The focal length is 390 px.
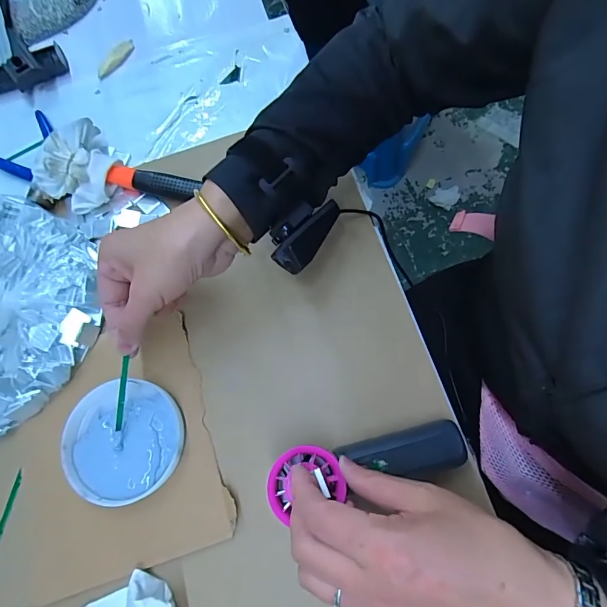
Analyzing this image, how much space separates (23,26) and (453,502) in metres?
0.70

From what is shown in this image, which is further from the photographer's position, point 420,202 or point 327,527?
point 420,202

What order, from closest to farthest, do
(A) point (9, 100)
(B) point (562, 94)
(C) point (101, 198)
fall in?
(B) point (562, 94), (C) point (101, 198), (A) point (9, 100)

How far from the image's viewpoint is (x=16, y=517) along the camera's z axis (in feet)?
1.10

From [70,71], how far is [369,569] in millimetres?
602

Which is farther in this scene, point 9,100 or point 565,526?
point 9,100

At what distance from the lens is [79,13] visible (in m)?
0.51

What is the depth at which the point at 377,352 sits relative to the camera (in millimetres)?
386

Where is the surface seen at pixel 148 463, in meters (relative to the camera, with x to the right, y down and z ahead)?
(-0.134, 0.138, 0.336)

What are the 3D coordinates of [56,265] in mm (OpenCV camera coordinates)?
(-233, -36, 368)

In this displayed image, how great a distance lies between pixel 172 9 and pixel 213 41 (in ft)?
0.27

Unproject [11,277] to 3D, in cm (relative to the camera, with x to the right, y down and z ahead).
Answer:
(-27.3, -2.5, 36.6)

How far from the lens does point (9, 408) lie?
0.34 metres

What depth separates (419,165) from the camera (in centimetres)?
120.6

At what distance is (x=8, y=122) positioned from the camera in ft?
1.53

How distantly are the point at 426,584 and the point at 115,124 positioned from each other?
521 millimetres

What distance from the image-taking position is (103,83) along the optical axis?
0.48m

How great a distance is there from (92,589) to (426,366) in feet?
1.12

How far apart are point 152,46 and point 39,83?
142mm

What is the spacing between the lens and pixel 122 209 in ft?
1.36

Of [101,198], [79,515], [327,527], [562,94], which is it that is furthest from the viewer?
[101,198]

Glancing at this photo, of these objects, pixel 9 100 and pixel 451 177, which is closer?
pixel 9 100

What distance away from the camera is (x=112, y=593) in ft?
1.03
